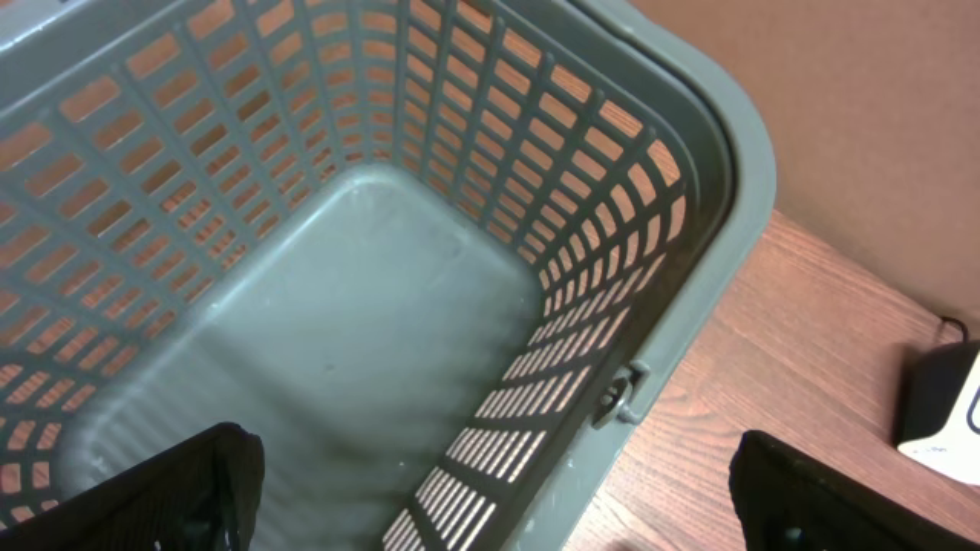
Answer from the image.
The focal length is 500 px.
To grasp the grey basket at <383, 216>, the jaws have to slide left.
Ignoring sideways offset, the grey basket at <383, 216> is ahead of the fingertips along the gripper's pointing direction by 376 mm.
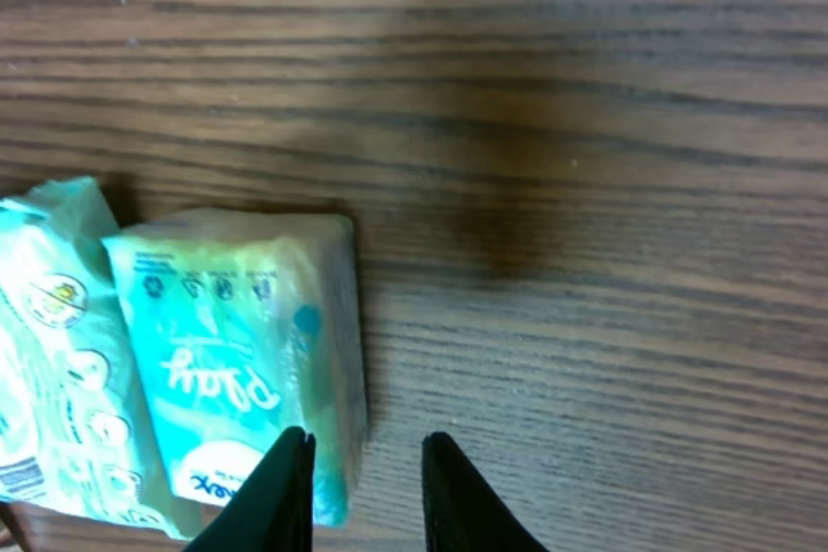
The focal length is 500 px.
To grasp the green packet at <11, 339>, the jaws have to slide left.
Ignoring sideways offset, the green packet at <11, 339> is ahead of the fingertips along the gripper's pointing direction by 34 mm.
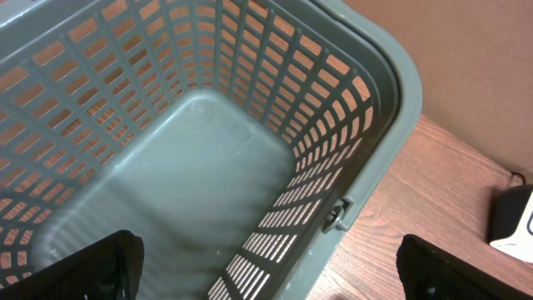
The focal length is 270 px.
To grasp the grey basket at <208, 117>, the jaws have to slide left.
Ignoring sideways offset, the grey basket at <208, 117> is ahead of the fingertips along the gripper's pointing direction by 371 mm.
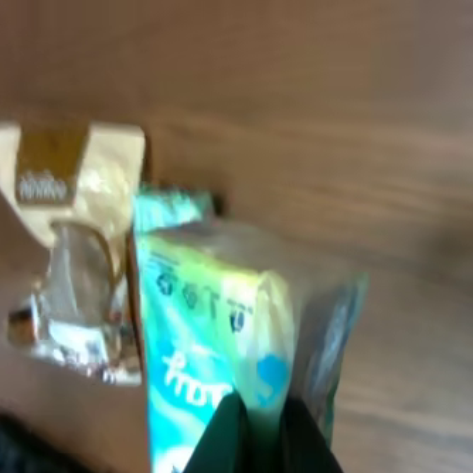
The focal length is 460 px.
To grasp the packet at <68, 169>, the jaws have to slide left.
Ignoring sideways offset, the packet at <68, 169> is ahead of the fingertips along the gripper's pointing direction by 271 mm.
